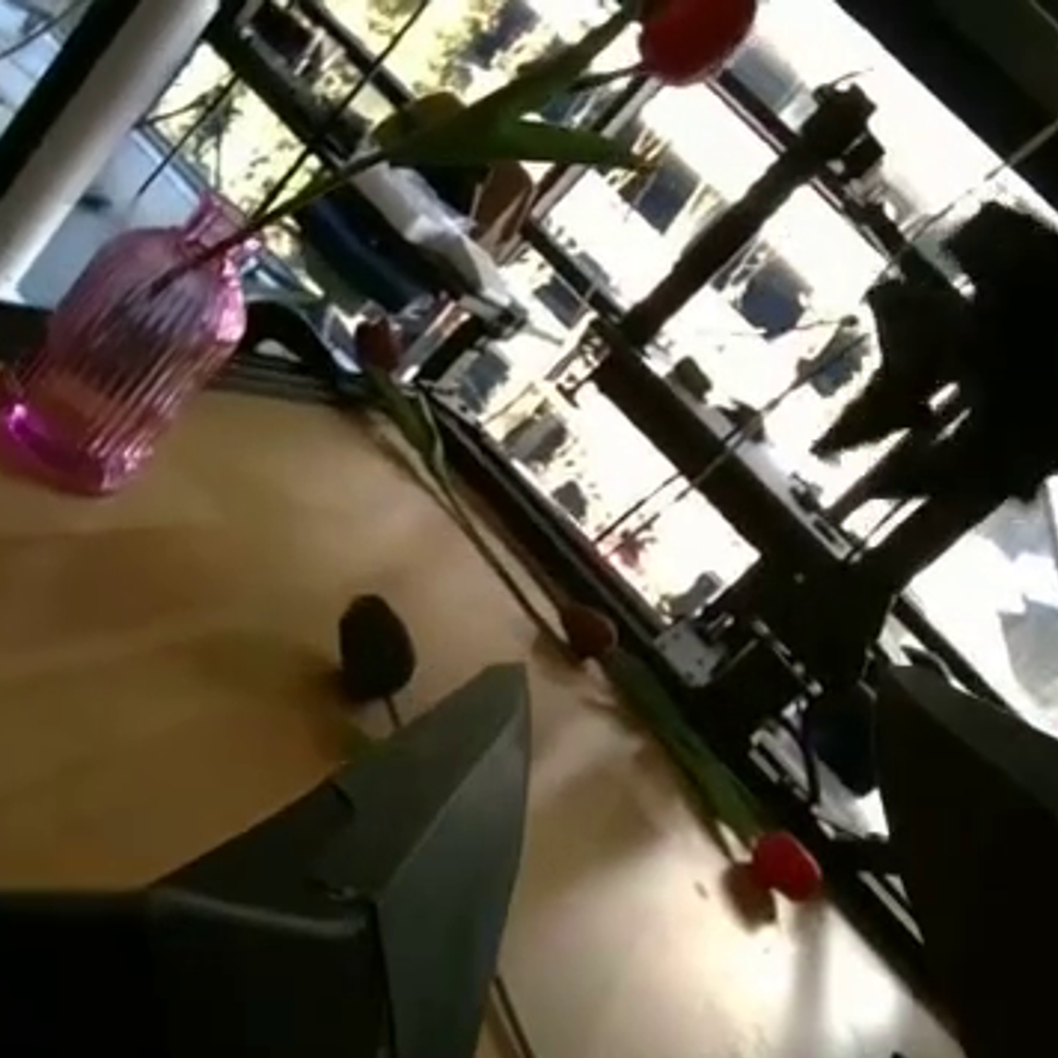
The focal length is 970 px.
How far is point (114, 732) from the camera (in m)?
0.315
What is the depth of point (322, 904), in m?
0.058
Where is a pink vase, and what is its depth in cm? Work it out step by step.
Position in the image: (93, 396)
Edges: (34, 464), (234, 218)
Size in the image = √((234 − 34)² + (464 − 218)²) = 317 px
Physical size ≈ 12.7 cm
Depth = focal length × physical size / size in the image = 970 × 12.7 / 317 = 38.9 cm
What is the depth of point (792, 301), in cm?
291.2
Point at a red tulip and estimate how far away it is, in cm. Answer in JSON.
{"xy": [676, 54], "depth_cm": 33.9}
